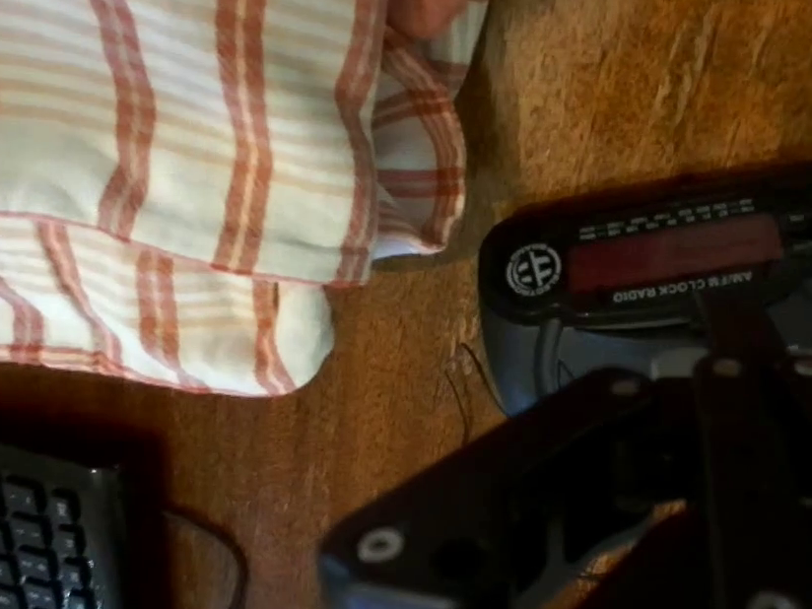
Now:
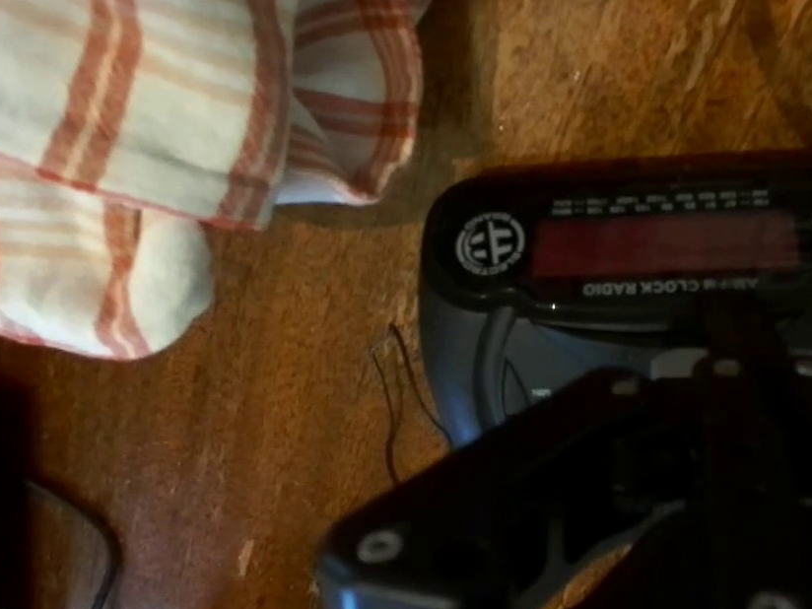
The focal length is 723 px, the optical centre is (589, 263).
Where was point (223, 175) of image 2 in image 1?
[337, 249]
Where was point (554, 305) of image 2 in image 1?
[588, 313]
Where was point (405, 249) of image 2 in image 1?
[460, 281]
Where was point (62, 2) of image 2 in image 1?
[216, 142]
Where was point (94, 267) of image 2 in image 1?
[245, 329]
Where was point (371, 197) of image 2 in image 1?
[439, 246]
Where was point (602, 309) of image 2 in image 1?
[630, 312]
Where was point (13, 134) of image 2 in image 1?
[192, 241]
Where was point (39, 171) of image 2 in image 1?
[213, 266]
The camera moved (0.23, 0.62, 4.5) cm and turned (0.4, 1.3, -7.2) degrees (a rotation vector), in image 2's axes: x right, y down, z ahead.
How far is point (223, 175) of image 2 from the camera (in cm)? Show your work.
Same point in image 1: (337, 249)
Lens distortion: small
Corrected for the turn = (337, 249) rotated by (-0.4, -1.3, 7.2) degrees = (322, 221)
Disparity in x = 322 - 223 = 99 px
Pixels from centre = 322 - 589 = -267 px
Depth = (focal length * move right - pixels from centre * move ahead) / disparity = (723 * 0.23 - (-267) * 4.5) / 99 = (166.29 - (-1201.5)) / 99 = 1367.79 / 99 = 13.8 cm
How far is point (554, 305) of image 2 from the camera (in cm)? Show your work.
Same point in image 1: (588, 313)
Lens distortion: small
Corrected for the turn = (588, 313) rotated by (-0.4, -1.3, 7.2) degrees = (565, 317)
Disparity in y = 317 - 305 = 12 px
Pixels from centre = 317 - 263 = 54 px
Depth = (focal length * move down - pixels from centre * move ahead) / disparity = (723 * 0.62 - 54 * 4.5) / 12 = (448.26 - 243) / 12 = 205.26 / 12 = 17.1 cm
